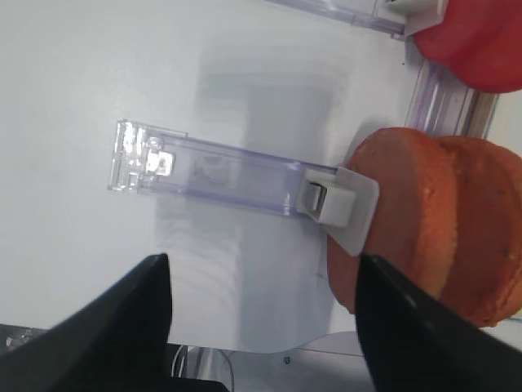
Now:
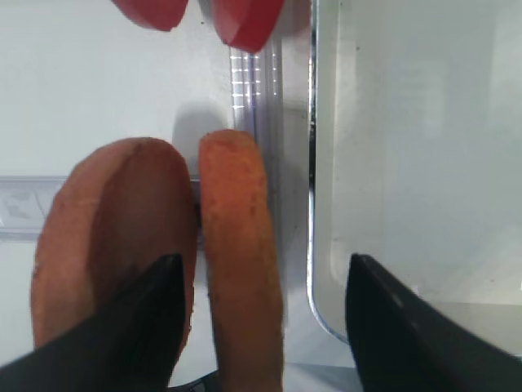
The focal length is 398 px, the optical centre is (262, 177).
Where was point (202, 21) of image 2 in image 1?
[403, 63]
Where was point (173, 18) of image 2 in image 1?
[453, 60]
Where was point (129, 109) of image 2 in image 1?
[330, 110]
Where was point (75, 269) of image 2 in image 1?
[453, 199]
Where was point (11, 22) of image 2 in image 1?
[263, 20]
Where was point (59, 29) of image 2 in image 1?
[299, 38]
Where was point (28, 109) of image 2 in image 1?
[249, 90]
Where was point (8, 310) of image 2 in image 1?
hidden
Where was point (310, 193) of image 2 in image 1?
hidden
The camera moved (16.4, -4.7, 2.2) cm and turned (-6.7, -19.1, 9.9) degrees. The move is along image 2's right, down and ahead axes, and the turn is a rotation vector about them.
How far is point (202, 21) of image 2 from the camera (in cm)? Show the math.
Match in image 1: (403, 63)
Lens distortion: small
With the camera's turn undone = (403, 63) rotated by (6.7, 19.1, -9.9) degrees = (558, -61)
Parallax in x = 558 − 202 = 356 px
Pixels from centre = 558 − 262 = 296 px
Depth = (focal length × move right − pixels from centre × move ahead) ÷ parallax = (398 × 16.4 − 296 × 2.2) ÷ 356 = (6527.2 − 651.2) ÷ 356 = 5876 ÷ 356 = 16.5 cm
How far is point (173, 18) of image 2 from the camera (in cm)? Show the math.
Match in image 1: (453, 60)
Lens distortion: small
With the camera's turn undone = (453, 60) rotated by (6.7, 19.1, -9.9) degrees = (635, -88)
Parallax in x = 635 − 173 = 462 px
Pixels from centre = 635 − 262 = 373 px
Depth = (focal length × move right − pixels from centre × move ahead) ÷ parallax = (398 × 16.4 − 373 × 2.2) ÷ 462 = (6527.2 − 820.6) ÷ 462 = 5706.6 ÷ 462 = 12.4 cm
